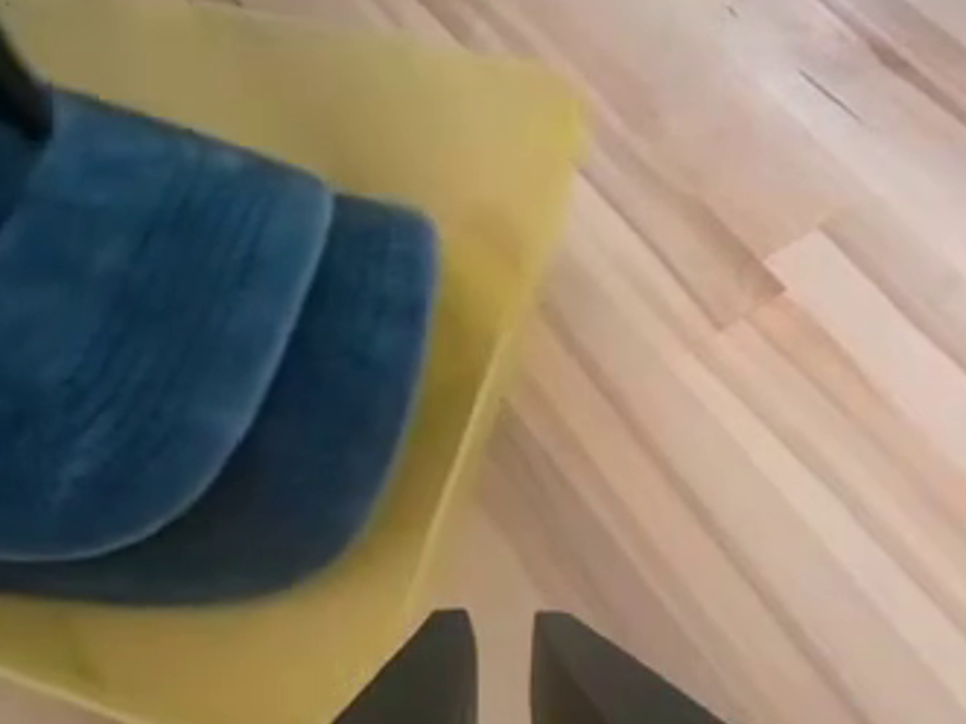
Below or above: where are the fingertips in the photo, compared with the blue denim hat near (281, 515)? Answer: In the photo, the fingertips are below the blue denim hat near (281, 515).
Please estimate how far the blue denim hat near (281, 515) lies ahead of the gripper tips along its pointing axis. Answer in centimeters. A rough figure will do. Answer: About 12 cm, forward only.
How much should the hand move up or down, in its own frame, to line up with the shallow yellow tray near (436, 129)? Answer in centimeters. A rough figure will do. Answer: It's 6 cm up in the gripper's frame.
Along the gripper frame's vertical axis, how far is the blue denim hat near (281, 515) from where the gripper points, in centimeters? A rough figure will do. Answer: It's 3 cm down.
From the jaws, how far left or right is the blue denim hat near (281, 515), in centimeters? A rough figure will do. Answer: That's 5 cm to the left.
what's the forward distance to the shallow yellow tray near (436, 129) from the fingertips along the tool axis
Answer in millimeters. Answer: Looks like 248 mm.
